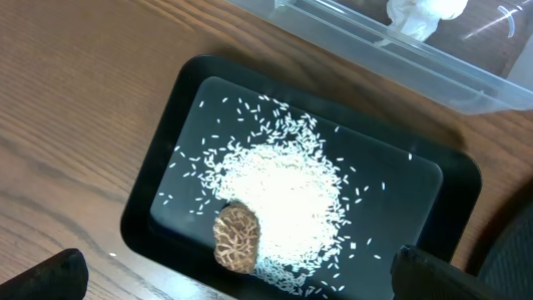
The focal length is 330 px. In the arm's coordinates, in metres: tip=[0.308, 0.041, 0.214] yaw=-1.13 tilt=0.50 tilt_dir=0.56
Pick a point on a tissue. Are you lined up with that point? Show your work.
Tissue: at (428, 1)
Going straight down, the gripper lands at: (253, 194)
Offset right in the image ~ 0.149 m
Offset up in the image ~ 0.168 m
Image right, in the arm's axes = (cos(yaw), sin(yaw)) = (cos(-1.13), sin(-1.13)) = (0.427, -0.904)
Image up, in the arm's axes = (-sin(yaw), cos(yaw)) = (0.904, 0.427)
Move = offset right * image right + offset up * image up = 0.149 * (0.427, -0.904) + 0.168 * (0.904, 0.427) = (0.215, -0.063) m
Goal = tip + move = (0.308, 0.041) + (0.215, -0.063) = (0.523, -0.022) m
Distance to move = sqrt(0.215**2 + (-0.063)**2) = 0.224 m
Lined up (within 0.02 m)? 0.224 >= 0.02, so no
